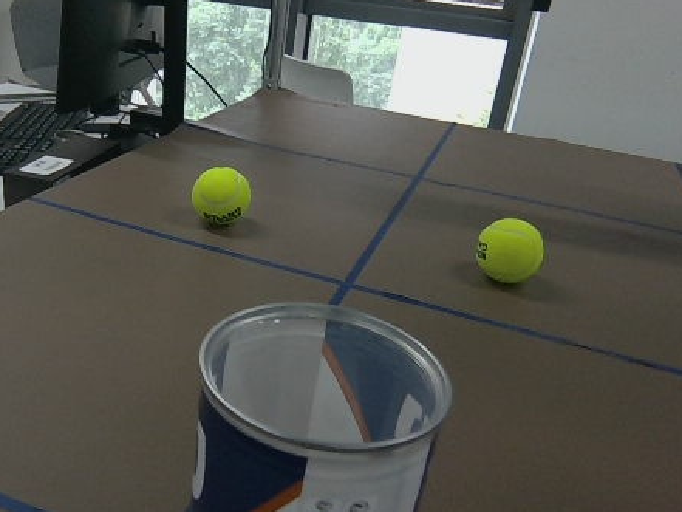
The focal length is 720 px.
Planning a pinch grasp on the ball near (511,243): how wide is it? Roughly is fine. 7 centimetres
